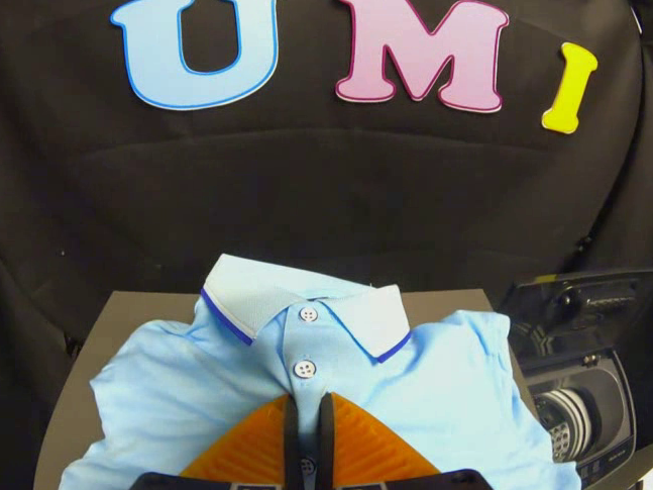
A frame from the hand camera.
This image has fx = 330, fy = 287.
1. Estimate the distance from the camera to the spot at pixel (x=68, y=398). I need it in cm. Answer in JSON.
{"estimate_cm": 20.2}
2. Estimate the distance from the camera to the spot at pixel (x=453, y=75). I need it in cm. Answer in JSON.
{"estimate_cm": 51.7}
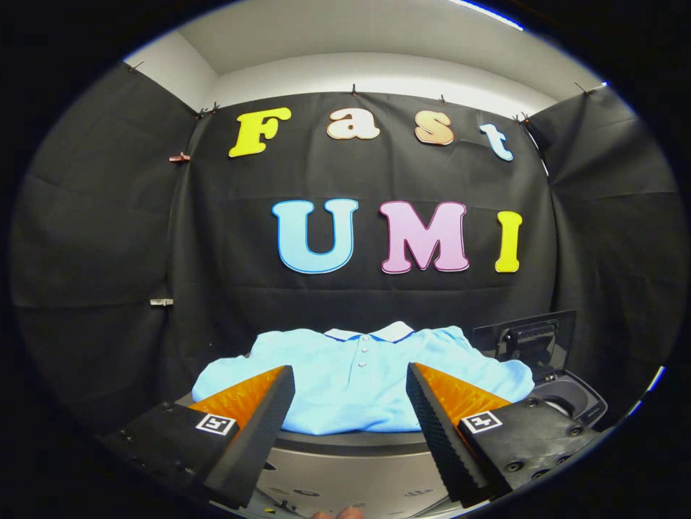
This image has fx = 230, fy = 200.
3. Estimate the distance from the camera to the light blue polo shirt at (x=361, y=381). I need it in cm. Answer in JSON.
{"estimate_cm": 18.9}
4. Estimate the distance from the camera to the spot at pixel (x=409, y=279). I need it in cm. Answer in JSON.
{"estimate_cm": 84.3}
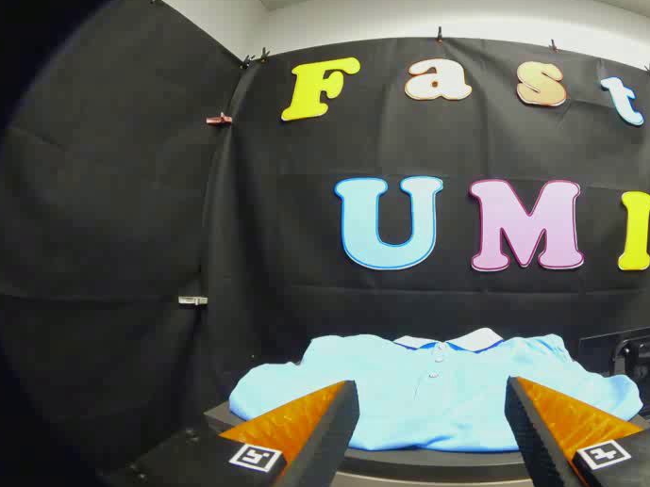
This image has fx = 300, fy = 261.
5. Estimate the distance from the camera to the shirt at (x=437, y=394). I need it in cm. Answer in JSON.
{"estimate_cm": 19.5}
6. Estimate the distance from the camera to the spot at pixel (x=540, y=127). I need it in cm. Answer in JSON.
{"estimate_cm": 69.8}
